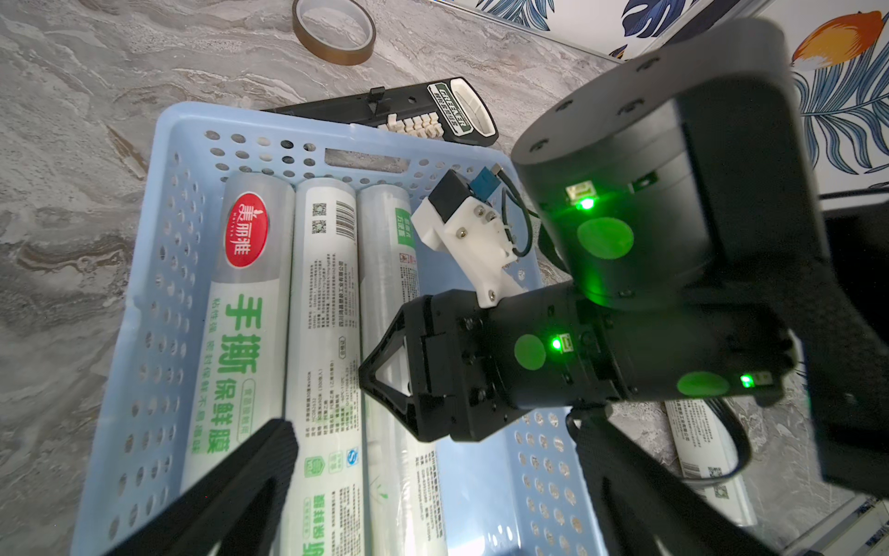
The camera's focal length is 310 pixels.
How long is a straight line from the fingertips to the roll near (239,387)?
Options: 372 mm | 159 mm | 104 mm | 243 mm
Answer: 159 mm
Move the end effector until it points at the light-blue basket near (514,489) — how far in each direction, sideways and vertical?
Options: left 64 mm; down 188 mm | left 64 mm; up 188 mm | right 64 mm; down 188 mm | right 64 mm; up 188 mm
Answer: right 64 mm; down 188 mm
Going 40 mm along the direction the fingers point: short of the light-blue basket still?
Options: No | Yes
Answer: Yes
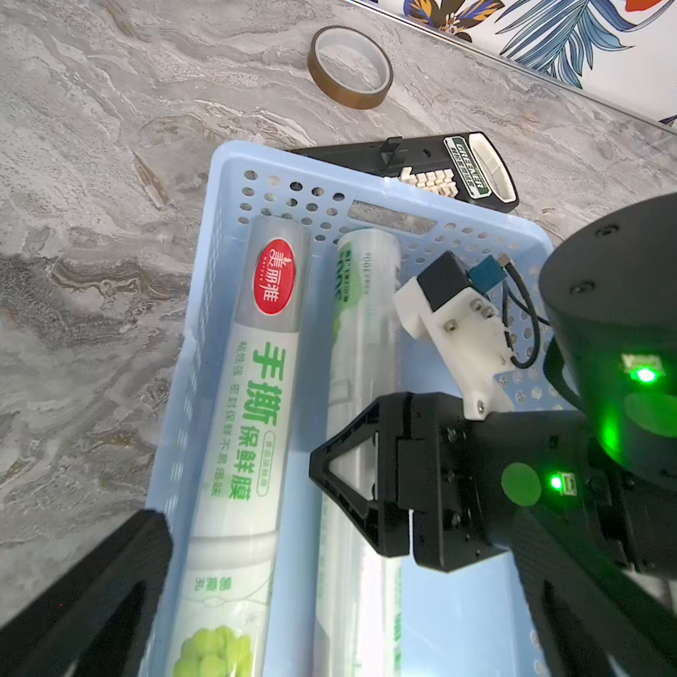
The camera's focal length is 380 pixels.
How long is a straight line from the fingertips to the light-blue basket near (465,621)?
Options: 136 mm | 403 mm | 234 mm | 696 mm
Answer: 234 mm
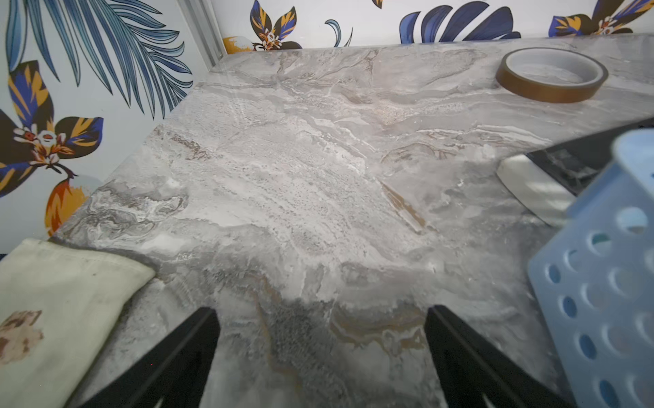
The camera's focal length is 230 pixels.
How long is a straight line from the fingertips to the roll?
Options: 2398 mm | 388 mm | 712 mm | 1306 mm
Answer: 388 mm
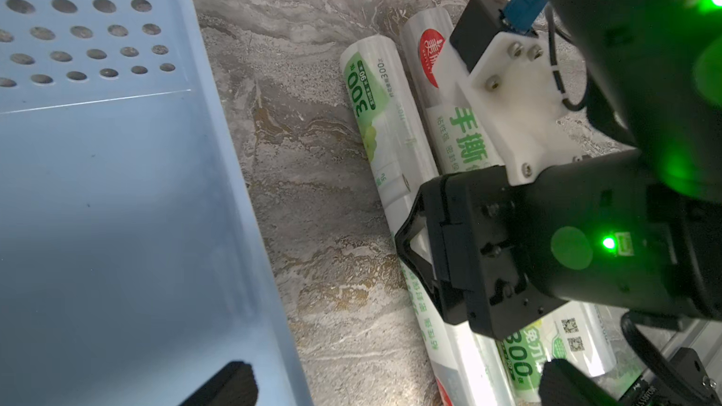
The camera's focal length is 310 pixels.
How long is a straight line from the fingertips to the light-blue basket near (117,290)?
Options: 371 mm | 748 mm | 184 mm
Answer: 184 mm
